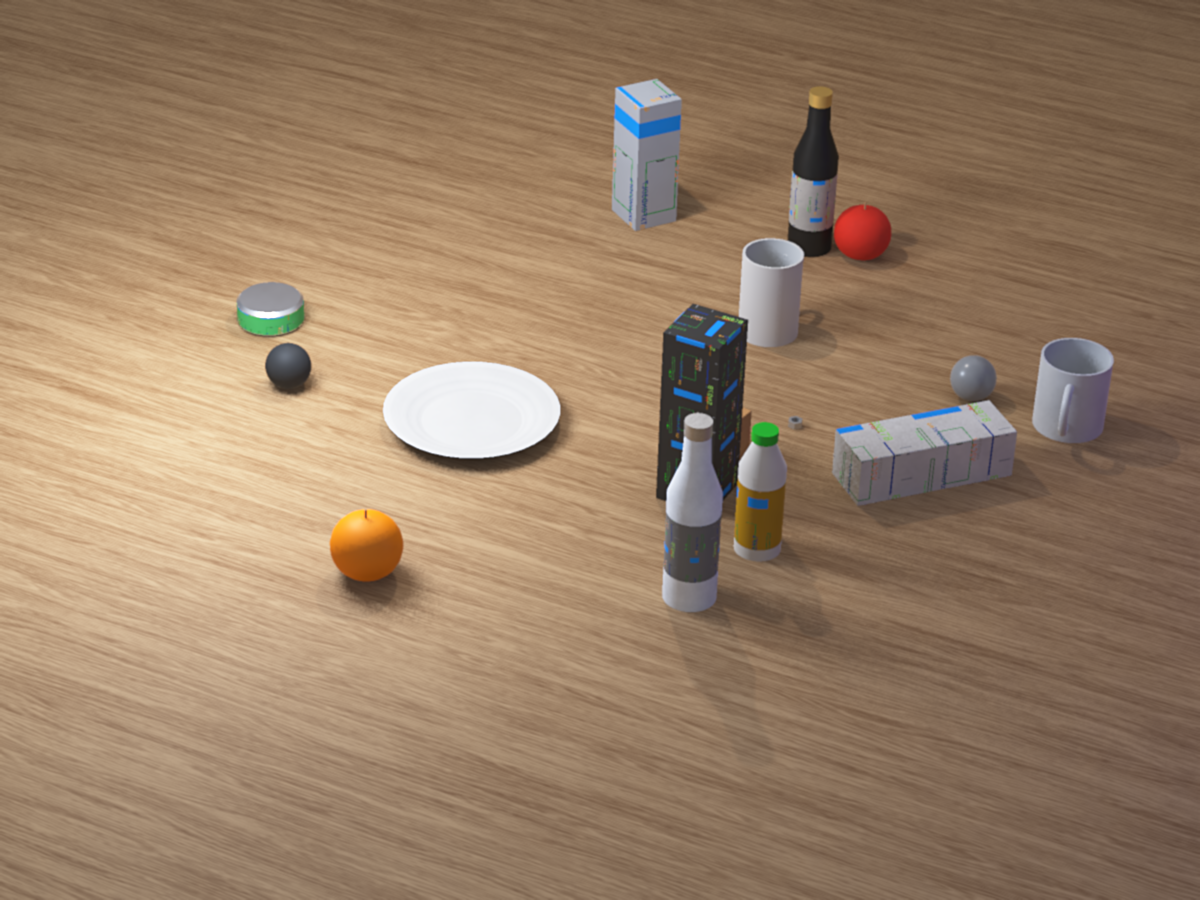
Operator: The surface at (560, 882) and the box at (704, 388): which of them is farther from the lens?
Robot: the box at (704, 388)
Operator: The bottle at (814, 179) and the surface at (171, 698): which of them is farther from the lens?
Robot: the bottle at (814, 179)
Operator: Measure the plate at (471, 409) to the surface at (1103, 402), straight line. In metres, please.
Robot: 0.76 meters
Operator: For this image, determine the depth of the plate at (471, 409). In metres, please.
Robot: 3.30 meters
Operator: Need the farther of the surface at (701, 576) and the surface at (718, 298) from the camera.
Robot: the surface at (718, 298)
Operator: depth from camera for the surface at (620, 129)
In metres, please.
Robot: 3.65 meters
